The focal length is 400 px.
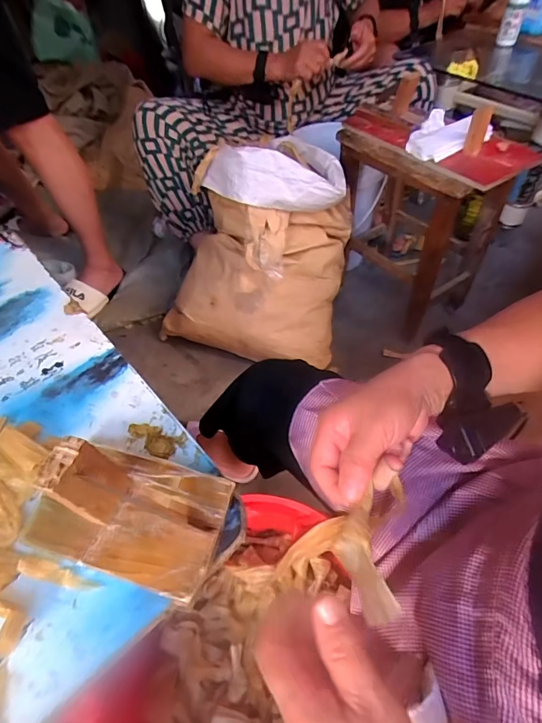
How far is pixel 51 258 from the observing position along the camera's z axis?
1197 mm

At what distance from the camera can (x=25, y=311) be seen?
50.2 centimetres

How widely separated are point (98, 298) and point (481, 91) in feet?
4.001

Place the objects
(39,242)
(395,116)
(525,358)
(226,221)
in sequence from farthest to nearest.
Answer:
(39,242), (226,221), (395,116), (525,358)

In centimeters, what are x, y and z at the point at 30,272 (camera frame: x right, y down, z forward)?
(-32.9, -12.1, 55.3)

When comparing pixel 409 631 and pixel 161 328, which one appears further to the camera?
pixel 161 328

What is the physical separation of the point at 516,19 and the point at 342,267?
33.11 inches

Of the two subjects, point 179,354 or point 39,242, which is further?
point 39,242

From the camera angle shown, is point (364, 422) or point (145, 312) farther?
point (145, 312)

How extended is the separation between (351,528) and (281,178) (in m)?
0.721

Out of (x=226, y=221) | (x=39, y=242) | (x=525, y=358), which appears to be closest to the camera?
(x=525, y=358)

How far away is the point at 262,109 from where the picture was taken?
1.099 m

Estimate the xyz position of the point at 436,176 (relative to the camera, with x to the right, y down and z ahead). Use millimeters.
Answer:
(308, -344, 751)

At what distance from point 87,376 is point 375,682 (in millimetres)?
365

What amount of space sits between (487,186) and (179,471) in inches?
28.41

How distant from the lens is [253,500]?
486 mm

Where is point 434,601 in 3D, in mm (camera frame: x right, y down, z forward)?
(127, 186, 314)

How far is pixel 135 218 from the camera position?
1.457 meters

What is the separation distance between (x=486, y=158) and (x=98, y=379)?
798mm

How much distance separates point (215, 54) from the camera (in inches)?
39.85

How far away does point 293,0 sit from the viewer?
102.4 cm

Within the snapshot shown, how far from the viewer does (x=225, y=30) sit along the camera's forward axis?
3.346 feet

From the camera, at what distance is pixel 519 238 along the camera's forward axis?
1288mm
